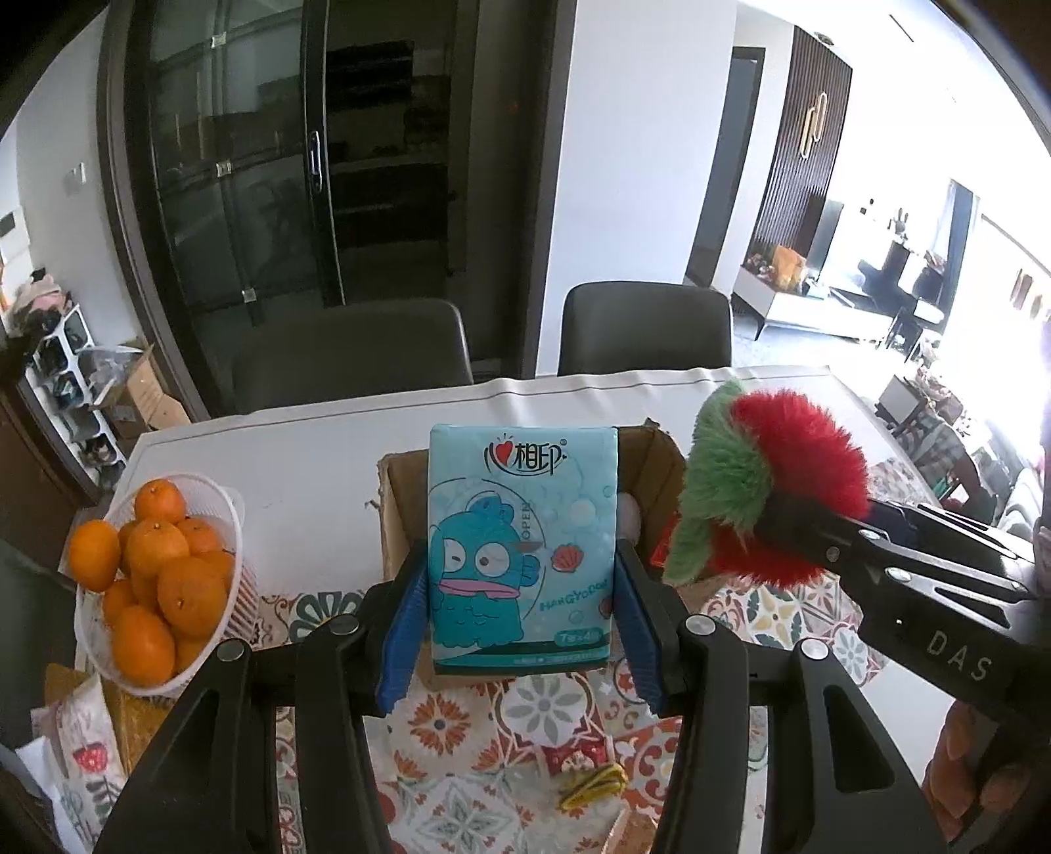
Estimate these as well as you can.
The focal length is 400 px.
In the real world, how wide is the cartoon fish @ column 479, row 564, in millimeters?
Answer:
That'd be about 29 mm.
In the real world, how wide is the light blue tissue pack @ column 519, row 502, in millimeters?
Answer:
That'd be about 49 mm.
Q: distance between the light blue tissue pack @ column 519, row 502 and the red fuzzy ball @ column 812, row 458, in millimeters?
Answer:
Roughly 97 mm.
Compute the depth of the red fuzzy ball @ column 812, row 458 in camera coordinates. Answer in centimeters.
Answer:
Around 10.8 cm.
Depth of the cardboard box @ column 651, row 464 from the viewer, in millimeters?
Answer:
Maybe 355 mm.
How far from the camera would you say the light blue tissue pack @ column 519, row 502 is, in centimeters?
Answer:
I'd estimate 10.3 cm.
